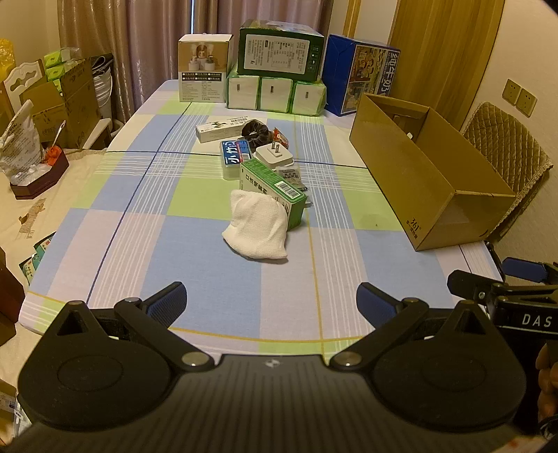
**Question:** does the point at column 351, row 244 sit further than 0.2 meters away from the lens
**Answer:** yes

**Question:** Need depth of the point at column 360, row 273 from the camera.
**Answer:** Roughly 0.345 meters from the viewpoint.

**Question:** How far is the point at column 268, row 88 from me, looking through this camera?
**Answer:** I'd estimate 0.600 meters.

